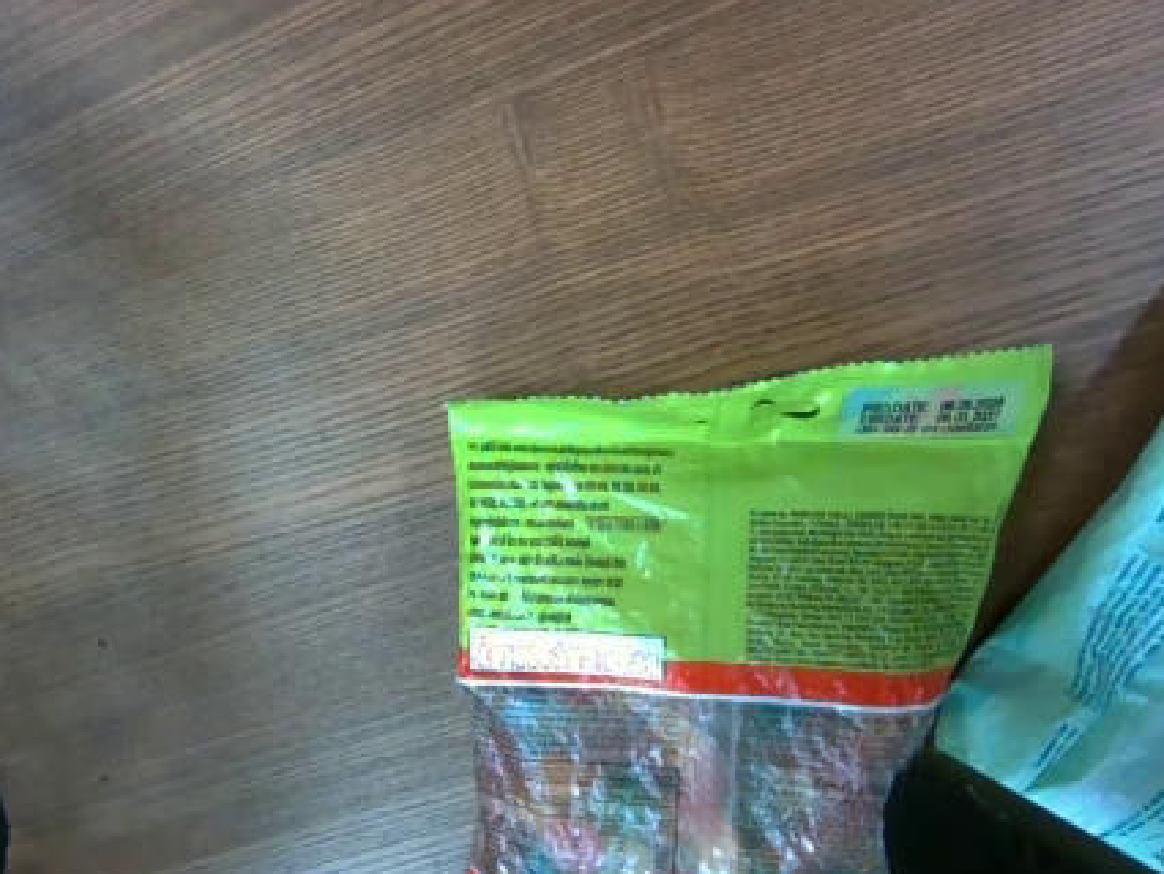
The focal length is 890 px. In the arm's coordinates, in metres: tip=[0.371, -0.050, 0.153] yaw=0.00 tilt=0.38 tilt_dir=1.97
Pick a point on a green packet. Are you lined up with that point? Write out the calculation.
Green packet: pixel (730, 539)
Spot straight below the gripper: (529, 567)
Gap right in the picture ≈ 0.050 m
Gap up in the picture ≈ 0.009 m
Picture right, in the arm's axes = (cos(yaw), sin(yaw)) = (cos(0.00), sin(0.00)) = (1.000, 0.000)
Picture up, in the arm's axes = (-sin(yaw), cos(yaw)) = (0.000, 1.000)
Move = gap right · picture right + gap up · picture up = 0.050 · (1.000, 0.000) + 0.009 · (0.000, 1.000) = (0.050, 0.009) m
Target = tip + move = (0.371, -0.050) + (0.050, 0.009) = (0.421, -0.041) m
Distance to move = √(0.050² + 0.009²) = 0.051 m
Lined up (within 0.02 m)? 0.051 ≥ 0.02, so no
